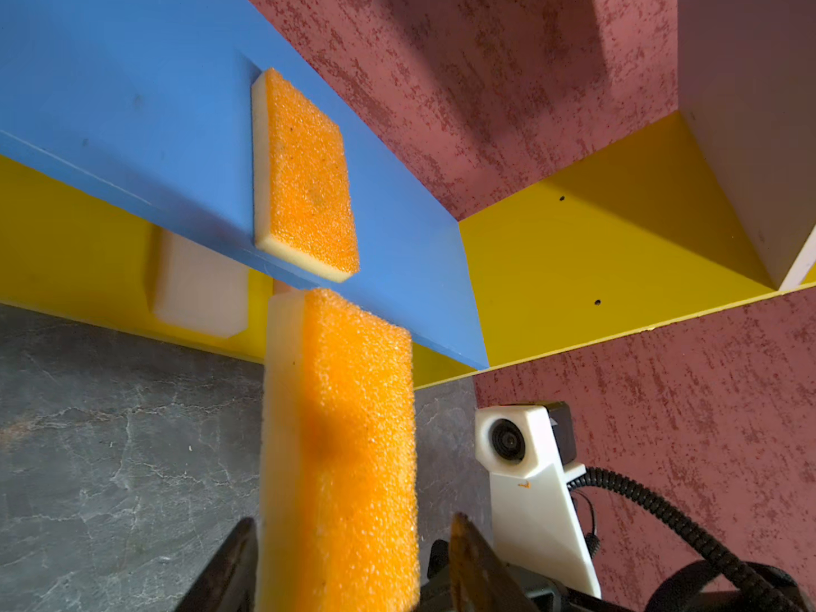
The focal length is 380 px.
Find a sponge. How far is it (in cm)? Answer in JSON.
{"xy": [303, 220], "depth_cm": 21.7}
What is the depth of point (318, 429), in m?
0.11
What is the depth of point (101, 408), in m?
0.26
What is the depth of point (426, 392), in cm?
62.2
